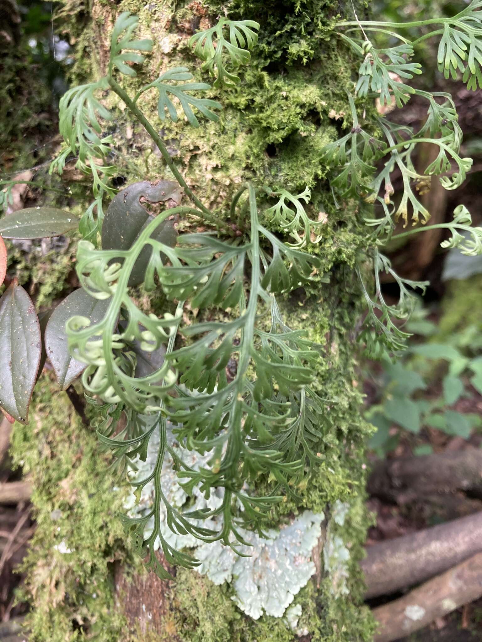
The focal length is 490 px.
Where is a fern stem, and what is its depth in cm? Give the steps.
Location: (166, 155)
Edges: (109, 76), (231, 234)
Span in pixels = √((231 - 109)² + (234 - 76)²) = 200 px
True span ≈ 6.8 cm
Distance from the camera = focal length × true span / span in pixels = 490 × 6.8 / 200 = 16.7 cm
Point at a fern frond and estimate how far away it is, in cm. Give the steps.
Location: (386, 314)
Edges: (380, 357), (389, 260)
Span in pixels = √((389 - 380)² + (357 - 260)²) = 97 px
True span ≈ 4.5 cm
Distance from the camera = focal length × true span / span in pixels = 490 × 4.5 / 97 = 22.7 cm
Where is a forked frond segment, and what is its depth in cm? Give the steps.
Location: (222, 45)
Edges: (207, 71), (248, 20)
Span in pixels = √((248 - 207)² + (71 - 20)²) = 65 px
True span ≈ 2.3 cm
Distance from the camera = focal length × true span / span in pixels = 490 × 2.3 / 65 = 17.3 cm
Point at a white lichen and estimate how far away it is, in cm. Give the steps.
Location: (220, 561)
Edges: (134, 466), (301, 586)
Span in pixels = √((301 - 134)² + (586 - 466)²) = 206 px
True span ≈ 8.7 cm
Distance from the camera = focal length × true span / span in pixels = 490 × 8.7 / 206 = 20.7 cm
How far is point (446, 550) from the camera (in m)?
0.311
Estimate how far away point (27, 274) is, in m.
0.249
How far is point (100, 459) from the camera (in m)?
0.243
